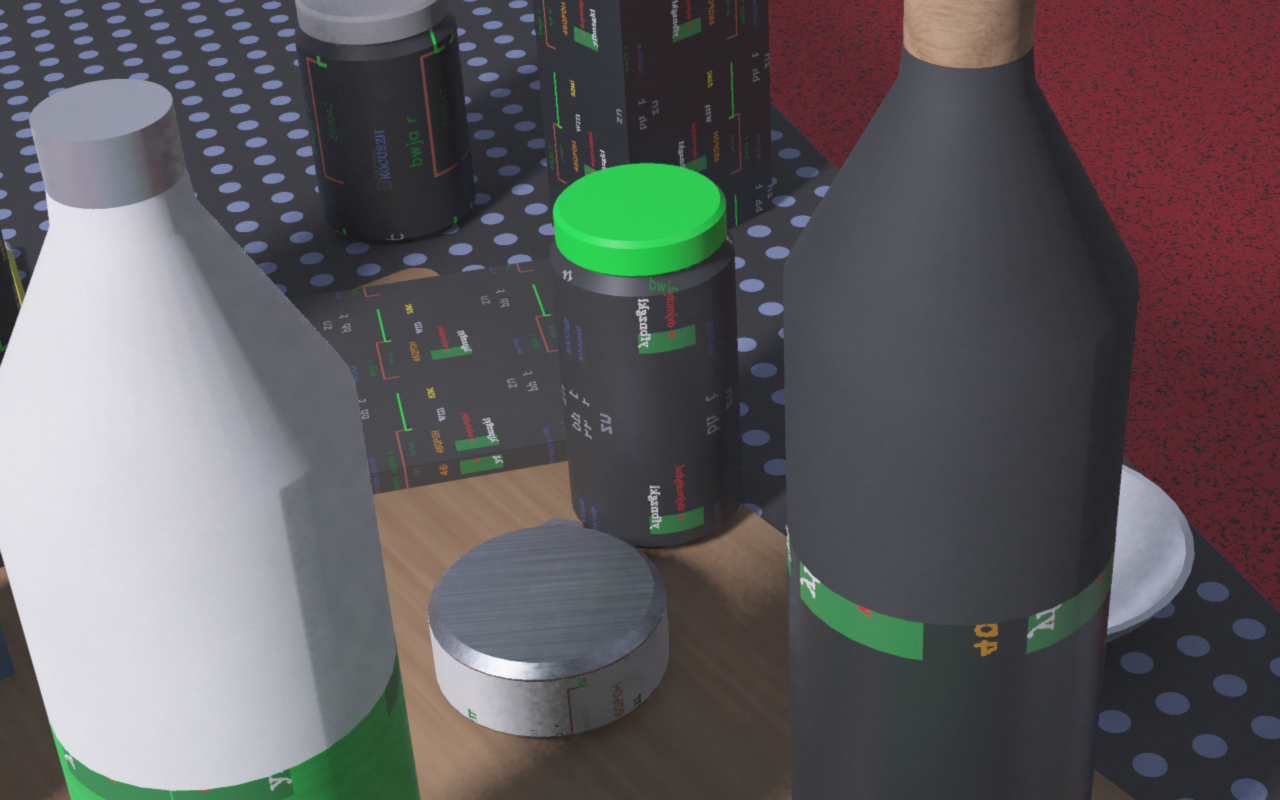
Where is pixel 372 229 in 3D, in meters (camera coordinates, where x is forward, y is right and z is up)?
(1.014, -0.131, 0.084)

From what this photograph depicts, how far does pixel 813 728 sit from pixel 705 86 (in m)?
0.461

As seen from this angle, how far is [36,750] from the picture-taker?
0.730 metres

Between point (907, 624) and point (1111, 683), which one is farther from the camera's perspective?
point (1111, 683)

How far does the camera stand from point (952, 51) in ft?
1.533

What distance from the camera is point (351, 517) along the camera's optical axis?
48.1cm

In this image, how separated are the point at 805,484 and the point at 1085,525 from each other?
71 mm

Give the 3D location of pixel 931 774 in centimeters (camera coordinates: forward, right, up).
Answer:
(55.2, 7.8, -10.0)

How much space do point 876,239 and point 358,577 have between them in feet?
0.480

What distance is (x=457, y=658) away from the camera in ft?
2.333

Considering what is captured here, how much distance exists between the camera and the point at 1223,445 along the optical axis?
2.087 metres

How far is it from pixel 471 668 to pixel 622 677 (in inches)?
2.05

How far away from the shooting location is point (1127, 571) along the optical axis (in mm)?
768

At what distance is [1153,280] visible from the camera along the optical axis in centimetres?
236.0

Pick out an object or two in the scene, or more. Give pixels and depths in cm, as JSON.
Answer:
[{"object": "bottle", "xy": [187, 494], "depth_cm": 44.6}, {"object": "jar", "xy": [386, 116], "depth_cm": 98.0}]

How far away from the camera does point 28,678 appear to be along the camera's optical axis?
0.762 m

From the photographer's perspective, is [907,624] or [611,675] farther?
[611,675]
